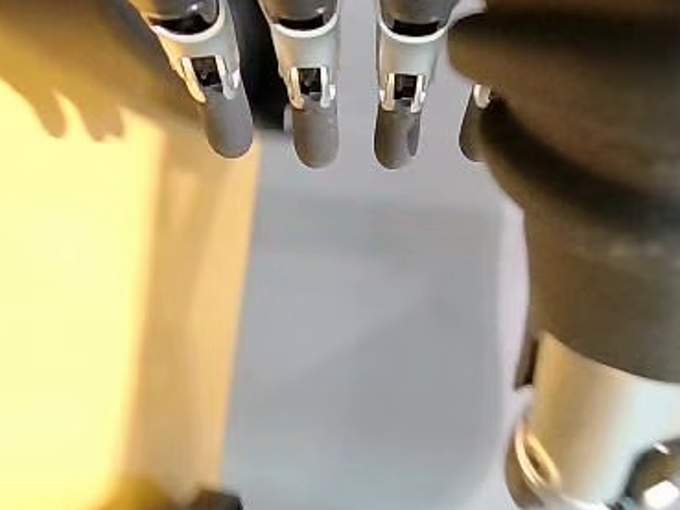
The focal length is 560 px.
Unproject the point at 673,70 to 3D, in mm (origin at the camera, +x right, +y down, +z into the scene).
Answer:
(26, -15, 42)

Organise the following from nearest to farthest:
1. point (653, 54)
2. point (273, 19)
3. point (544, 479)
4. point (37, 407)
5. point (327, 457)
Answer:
point (653, 54)
point (544, 479)
point (273, 19)
point (37, 407)
point (327, 457)

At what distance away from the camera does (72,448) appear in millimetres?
189

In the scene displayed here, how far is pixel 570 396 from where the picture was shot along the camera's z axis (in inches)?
2.54

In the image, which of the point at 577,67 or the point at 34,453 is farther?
the point at 34,453

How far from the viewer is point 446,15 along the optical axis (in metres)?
0.12

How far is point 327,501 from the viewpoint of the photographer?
706 mm

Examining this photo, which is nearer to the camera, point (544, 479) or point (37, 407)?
point (544, 479)

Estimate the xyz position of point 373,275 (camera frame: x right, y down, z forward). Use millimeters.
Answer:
(43, 26, 719)

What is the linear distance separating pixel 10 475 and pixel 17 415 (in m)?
0.02

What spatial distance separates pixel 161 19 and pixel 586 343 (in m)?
0.10

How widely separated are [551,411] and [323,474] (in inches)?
27.24

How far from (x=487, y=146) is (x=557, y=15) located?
1.9cm

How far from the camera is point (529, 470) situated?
3.07 inches

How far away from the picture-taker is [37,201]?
15.6 cm

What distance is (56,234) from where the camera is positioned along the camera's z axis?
0.17m

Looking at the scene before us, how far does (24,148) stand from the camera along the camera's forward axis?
0.15 meters

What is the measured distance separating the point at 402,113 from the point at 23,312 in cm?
11.8

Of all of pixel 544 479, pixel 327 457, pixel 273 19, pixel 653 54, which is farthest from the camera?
pixel 327 457

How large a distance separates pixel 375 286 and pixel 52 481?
55.7 cm

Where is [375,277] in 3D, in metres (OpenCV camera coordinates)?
(0.045, 0.029, 0.719)

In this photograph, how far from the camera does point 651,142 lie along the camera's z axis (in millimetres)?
46

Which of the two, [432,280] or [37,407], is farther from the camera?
[432,280]
